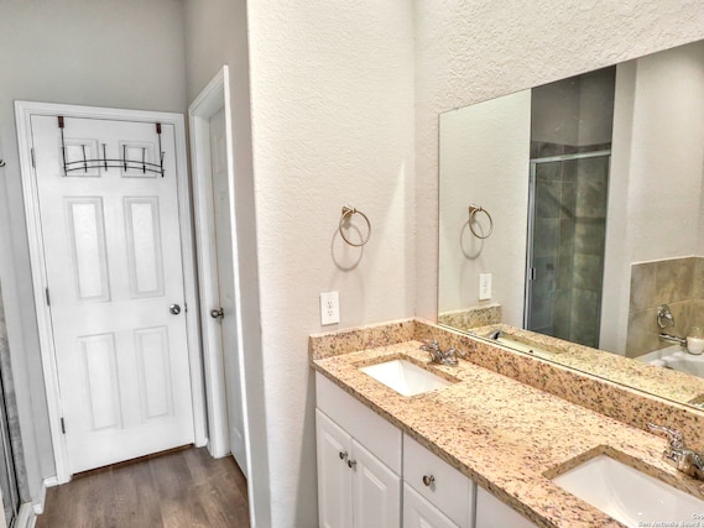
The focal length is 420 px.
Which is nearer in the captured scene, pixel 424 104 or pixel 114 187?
pixel 424 104

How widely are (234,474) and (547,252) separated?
2.16m

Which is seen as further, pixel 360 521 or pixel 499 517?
pixel 360 521

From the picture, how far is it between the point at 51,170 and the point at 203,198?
81cm

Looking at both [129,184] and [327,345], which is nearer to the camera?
[327,345]

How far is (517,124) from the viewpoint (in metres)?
1.57

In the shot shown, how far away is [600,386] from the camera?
1279 millimetres

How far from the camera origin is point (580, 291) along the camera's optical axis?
1410 mm

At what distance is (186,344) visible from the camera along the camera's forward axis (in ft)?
8.94

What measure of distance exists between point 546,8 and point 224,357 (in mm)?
2354

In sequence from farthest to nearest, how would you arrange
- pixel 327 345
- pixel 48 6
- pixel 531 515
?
pixel 48 6, pixel 327 345, pixel 531 515

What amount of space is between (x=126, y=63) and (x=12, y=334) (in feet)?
5.29

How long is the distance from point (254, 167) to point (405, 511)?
1275mm

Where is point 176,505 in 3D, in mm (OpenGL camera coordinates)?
(-947, -1301, -2277)

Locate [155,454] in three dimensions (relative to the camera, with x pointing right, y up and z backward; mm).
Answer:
(-1271, -1232, -2729)

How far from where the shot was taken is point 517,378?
1.54 m

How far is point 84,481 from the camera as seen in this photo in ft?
8.16

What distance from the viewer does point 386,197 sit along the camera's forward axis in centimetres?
191

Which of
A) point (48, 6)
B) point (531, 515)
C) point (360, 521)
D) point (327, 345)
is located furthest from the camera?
point (48, 6)

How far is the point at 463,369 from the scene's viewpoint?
1.67m

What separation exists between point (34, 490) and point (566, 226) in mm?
2831

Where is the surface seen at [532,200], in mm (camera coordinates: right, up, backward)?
(662, 231, -1563)

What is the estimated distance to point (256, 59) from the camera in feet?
5.12
